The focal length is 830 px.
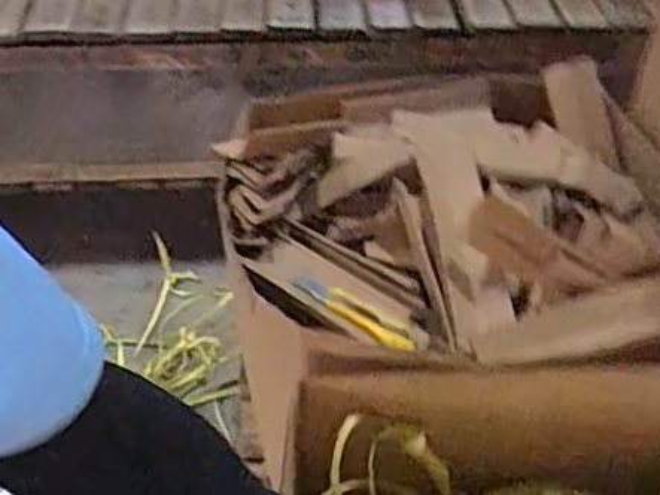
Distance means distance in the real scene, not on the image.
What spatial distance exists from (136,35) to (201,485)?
158.6 cm

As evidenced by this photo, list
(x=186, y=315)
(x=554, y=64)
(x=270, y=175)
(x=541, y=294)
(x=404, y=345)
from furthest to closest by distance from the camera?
(x=186, y=315)
(x=554, y=64)
(x=270, y=175)
(x=541, y=294)
(x=404, y=345)

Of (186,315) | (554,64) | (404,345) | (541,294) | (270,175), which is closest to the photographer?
(404,345)

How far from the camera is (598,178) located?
142.1cm

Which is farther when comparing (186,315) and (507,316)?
(186,315)

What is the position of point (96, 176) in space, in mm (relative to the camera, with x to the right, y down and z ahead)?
(-595, -180, 2109)

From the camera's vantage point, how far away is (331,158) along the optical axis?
1381mm

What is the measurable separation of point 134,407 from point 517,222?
822 mm

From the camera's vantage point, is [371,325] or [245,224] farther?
[245,224]

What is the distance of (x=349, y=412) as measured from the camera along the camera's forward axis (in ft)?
3.326

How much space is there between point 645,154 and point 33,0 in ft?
4.823

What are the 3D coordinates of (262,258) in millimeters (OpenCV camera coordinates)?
(-93, 16, 1155)

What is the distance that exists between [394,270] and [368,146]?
0.301m

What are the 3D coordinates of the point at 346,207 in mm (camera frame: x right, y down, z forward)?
(26, -63, 1331)

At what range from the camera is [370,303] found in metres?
1.091

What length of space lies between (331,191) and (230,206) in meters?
0.213

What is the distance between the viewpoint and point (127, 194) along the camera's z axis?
2076 millimetres

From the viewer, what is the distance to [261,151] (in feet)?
4.402

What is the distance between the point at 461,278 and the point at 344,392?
0.280 metres

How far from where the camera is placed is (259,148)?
52.91 inches

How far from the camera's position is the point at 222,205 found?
3.947 ft

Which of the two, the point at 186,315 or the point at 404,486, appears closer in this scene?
the point at 404,486

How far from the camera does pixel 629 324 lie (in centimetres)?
104.5
